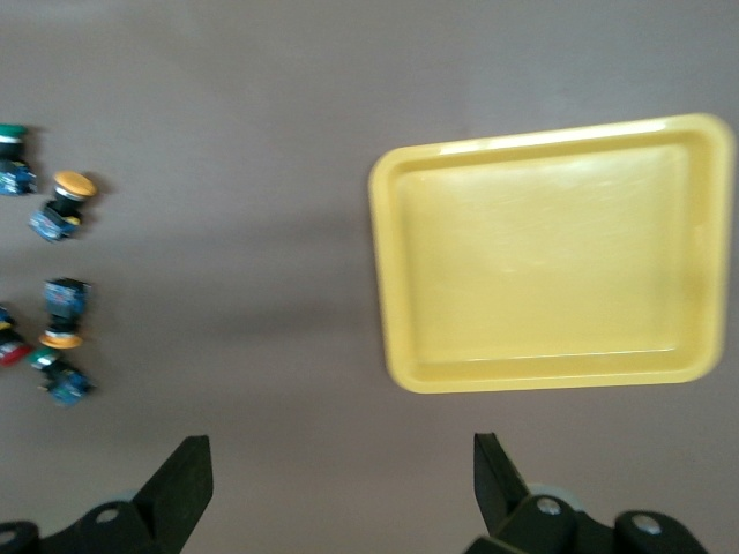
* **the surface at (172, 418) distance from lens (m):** 0.578
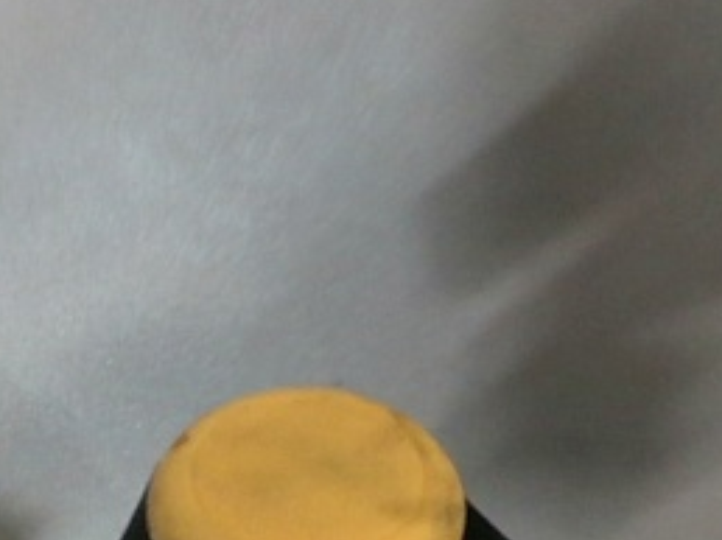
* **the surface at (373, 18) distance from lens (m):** 0.181
